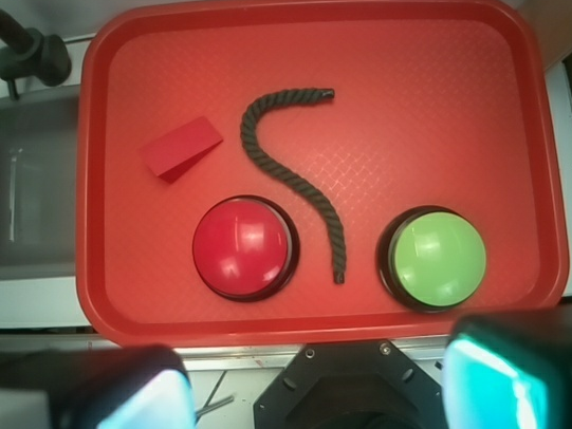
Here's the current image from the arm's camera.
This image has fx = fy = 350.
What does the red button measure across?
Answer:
I'd put it at 8.3 cm.
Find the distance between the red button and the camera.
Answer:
26.4 cm or so.
